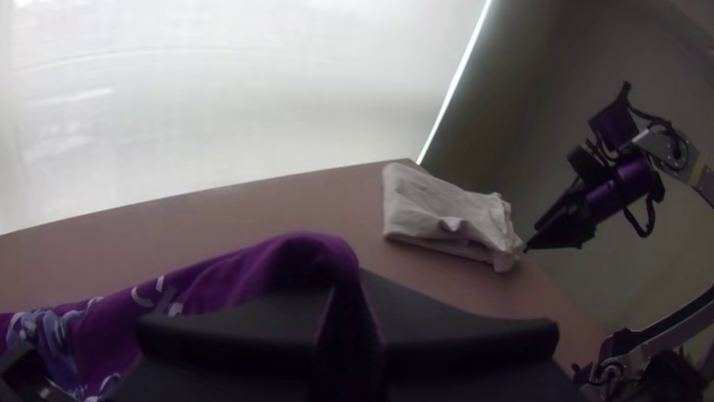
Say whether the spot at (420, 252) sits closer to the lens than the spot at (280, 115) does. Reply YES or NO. YES.
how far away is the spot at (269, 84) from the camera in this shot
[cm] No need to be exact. 55 cm.
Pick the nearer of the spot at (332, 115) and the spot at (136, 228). The spot at (136, 228).
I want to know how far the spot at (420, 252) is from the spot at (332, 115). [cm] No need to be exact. 40 cm.
